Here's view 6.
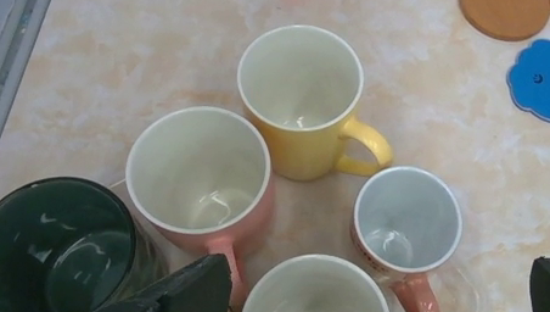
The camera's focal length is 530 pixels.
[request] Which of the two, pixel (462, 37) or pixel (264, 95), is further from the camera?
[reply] Pixel (462, 37) is deeper.
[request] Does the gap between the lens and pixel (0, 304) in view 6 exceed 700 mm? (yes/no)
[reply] no
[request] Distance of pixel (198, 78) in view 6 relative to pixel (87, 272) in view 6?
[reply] approx 180 mm
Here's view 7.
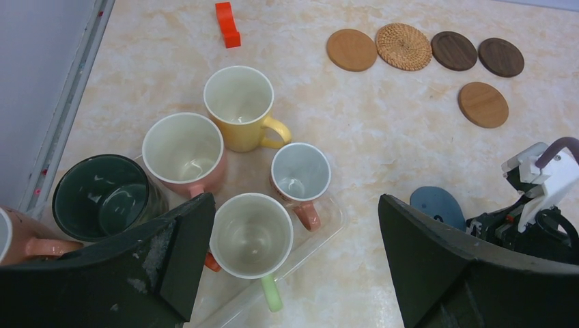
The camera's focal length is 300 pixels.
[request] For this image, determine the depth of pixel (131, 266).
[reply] It's roughly 75 mm from the lens.
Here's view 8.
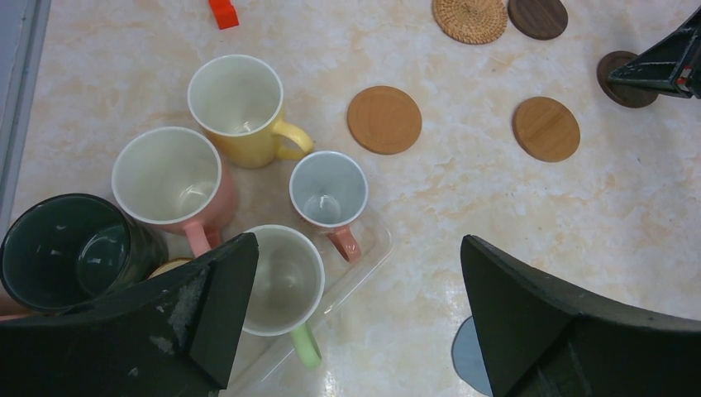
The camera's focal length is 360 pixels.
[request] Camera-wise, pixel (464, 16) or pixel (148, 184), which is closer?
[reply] The closer one is pixel (148, 184).
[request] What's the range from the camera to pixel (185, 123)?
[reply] It's 401 mm away.
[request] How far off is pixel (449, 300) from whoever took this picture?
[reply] Somewhere near 381 mm.
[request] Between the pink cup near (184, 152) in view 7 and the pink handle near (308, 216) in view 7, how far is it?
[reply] The distance is about 181 mm.
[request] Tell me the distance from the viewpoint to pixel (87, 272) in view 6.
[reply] Its depth is about 397 mm.
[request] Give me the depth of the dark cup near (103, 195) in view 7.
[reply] Roughly 350 mm from the viewpoint.
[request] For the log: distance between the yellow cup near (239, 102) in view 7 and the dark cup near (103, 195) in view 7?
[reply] roughly 205 mm
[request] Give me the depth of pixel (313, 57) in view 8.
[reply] I'd estimate 446 mm.
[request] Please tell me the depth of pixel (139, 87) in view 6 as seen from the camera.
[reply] Roughly 472 mm from the viewpoint.
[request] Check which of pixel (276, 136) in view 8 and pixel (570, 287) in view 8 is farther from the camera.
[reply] Pixel (276, 136) in view 8 is the farther one.
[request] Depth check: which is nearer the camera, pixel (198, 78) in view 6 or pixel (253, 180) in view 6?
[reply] Pixel (253, 180) in view 6, it seems.
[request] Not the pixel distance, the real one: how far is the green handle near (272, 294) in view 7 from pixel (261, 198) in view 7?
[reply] Best guess: 93 mm.
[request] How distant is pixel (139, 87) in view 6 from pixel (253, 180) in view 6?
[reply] Looks like 145 mm.
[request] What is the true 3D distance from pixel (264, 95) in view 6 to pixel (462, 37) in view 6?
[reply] Looks like 213 mm.
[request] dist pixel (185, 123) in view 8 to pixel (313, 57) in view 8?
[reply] It's about 173 mm.
